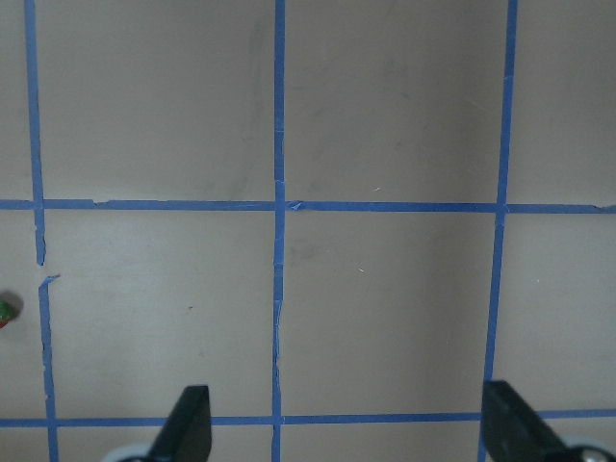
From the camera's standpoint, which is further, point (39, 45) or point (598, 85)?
point (598, 85)

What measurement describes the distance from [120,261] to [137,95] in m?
0.169

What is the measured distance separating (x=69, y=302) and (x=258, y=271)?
199 millimetres

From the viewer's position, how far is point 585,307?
49.9cm

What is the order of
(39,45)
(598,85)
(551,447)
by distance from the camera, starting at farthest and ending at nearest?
(598,85), (39,45), (551,447)

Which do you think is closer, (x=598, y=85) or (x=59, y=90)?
(x=59, y=90)

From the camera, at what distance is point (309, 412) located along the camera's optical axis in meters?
0.496

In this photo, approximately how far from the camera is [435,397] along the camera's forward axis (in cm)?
50.3

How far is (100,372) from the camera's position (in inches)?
18.77

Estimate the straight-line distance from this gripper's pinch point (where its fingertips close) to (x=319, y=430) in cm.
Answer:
37.8

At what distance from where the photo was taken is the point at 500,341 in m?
0.499

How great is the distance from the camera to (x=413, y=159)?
0.467 meters

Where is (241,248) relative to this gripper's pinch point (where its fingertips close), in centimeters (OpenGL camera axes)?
(-8.4, 4.1, -30.8)

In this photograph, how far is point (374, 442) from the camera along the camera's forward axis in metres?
0.506

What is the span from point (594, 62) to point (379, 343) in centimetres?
37.3

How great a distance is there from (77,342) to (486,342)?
0.444 m

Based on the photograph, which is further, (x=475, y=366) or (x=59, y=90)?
(x=475, y=366)

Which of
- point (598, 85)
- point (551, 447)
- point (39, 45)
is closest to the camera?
point (551, 447)

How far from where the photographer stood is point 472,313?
49.3 cm

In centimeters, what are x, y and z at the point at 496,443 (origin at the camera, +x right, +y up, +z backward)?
(5.6, -6.4, -13.5)

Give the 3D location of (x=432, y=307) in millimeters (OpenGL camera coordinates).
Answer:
(135, -82, -489)

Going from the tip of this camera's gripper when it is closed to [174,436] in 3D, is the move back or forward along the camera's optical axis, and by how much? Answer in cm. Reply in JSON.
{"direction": "back", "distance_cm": 4.6}

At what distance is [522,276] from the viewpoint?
0.490 m

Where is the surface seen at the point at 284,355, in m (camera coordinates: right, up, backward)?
(-0.027, -0.134, -0.487)

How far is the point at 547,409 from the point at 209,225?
43.6 cm

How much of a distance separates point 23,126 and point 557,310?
59.5cm

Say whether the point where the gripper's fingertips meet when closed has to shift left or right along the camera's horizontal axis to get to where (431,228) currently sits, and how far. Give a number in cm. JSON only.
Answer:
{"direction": "right", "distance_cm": 11.9}
